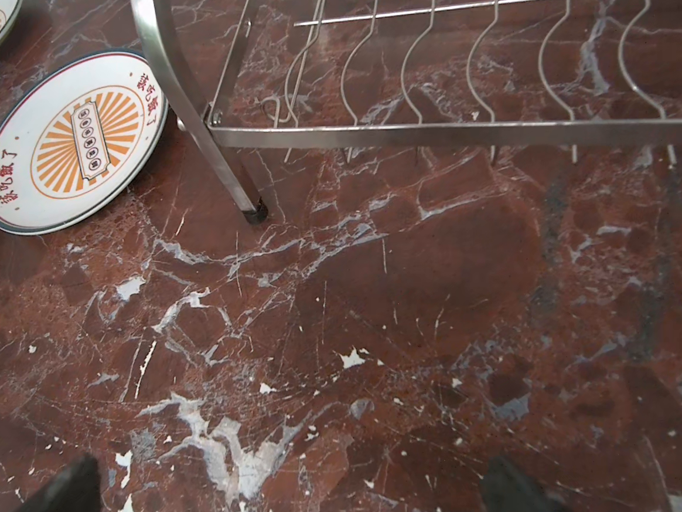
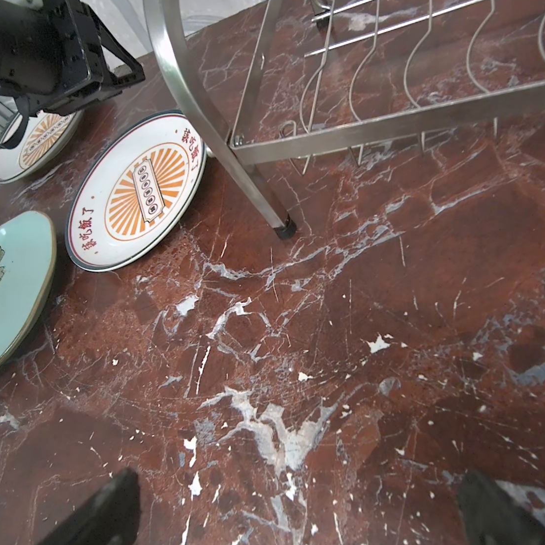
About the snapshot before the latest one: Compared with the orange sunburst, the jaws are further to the right in the image.
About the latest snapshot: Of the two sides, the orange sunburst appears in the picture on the left.
